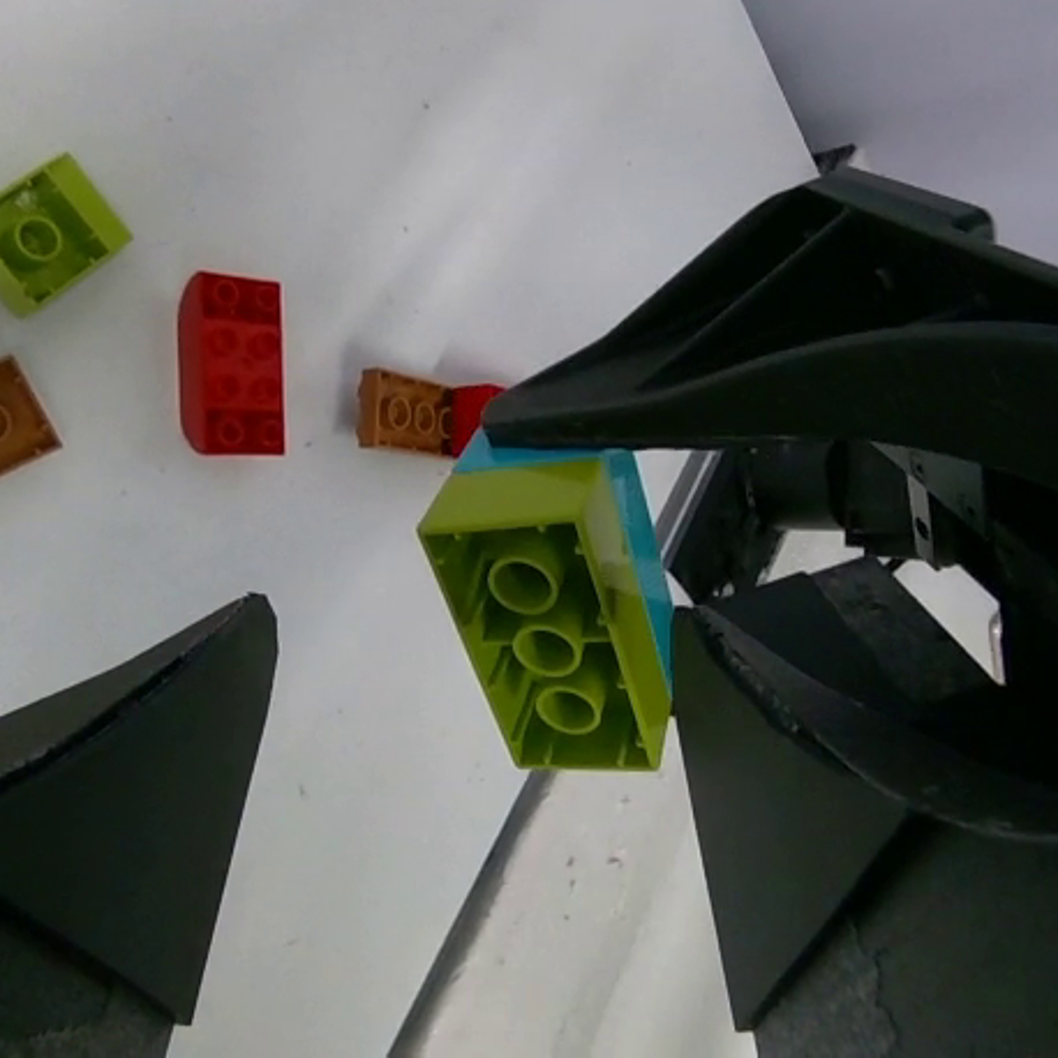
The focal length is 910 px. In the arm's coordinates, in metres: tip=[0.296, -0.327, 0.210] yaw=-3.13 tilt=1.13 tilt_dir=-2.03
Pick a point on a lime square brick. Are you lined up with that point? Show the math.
Lime square brick: pixel (33, 239)
Going straight down, the gripper lands at: (71, 585)
Offset right in the image ~ -0.022 m
Offset up in the image ~ 0.106 m
Image right, in the arm's axes = (cos(yaw), sin(yaw)) = (cos(-3.13), sin(-3.13)) = (-1.000, -0.012)
Image up, in the arm's axes = (-sin(yaw), cos(yaw)) = (0.012, -1.000)
Move = offset right * image right + offset up * image up = -0.022 * (-1.000, -0.012) + 0.106 * (0.012, -1.000) = (0.023, -0.106) m
Target = tip + move = (0.296, -0.327) + (0.023, -0.106) = (0.319, -0.433) m
Length of the move = sqrt(0.023**2 + (-0.106)**2) = 0.108 m
Lined up (within 0.02 m)? 0.108 >= 0.02, so no
